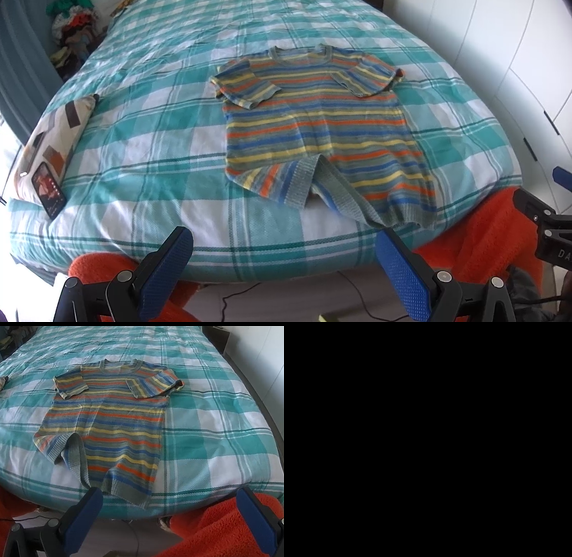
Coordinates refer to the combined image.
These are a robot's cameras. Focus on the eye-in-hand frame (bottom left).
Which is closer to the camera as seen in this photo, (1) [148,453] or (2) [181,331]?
(1) [148,453]

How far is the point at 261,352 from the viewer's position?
3.316 feet

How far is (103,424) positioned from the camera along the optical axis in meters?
0.39

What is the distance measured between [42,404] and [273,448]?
28.45 inches

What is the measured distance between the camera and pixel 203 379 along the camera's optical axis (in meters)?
0.51

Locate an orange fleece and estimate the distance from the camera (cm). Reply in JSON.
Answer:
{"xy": [217, 542], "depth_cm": 18.4}

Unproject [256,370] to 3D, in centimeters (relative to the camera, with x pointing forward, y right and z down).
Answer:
(113.1, 109.2, -71.5)

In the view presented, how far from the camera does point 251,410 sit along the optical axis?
414 millimetres

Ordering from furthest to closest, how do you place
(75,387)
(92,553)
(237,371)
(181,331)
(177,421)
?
(237,371)
(181,331)
(92,553)
(75,387)
(177,421)

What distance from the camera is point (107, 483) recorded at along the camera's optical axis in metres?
0.29

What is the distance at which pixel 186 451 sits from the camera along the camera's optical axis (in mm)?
346

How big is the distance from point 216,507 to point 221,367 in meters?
0.57

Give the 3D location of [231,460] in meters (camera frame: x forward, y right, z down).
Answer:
(0.312, 0.200, 0.044)

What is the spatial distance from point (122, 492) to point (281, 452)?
4.126ft

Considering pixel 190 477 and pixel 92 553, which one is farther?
pixel 92 553

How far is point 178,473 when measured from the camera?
314 mm

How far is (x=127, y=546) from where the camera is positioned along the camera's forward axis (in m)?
0.59

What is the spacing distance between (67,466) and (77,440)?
0.212 ft
